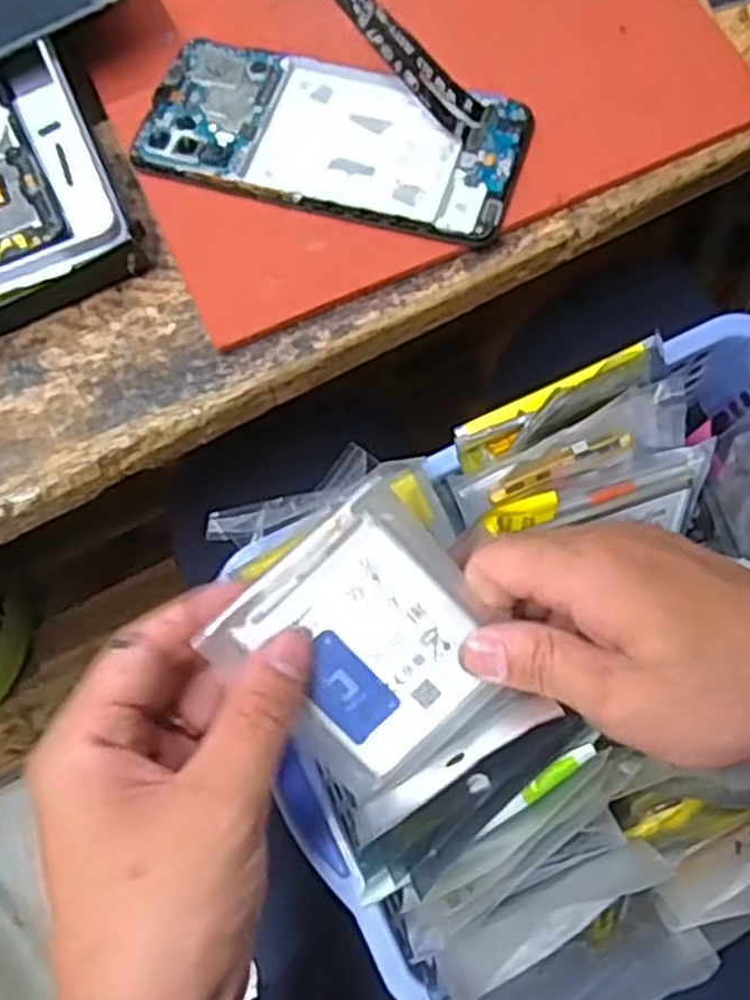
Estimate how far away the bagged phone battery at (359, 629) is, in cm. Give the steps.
Endpoints: (283, 550), (467, 723)
True size ≈ 8.9 cm
Apparent size = √((467 - 283)² + (723 - 550)²) = 253 px
Focal length ≈ 890 px
Depth = focal length · true size / apparent size = 890 · 8.9 / 253 = 31.3 cm
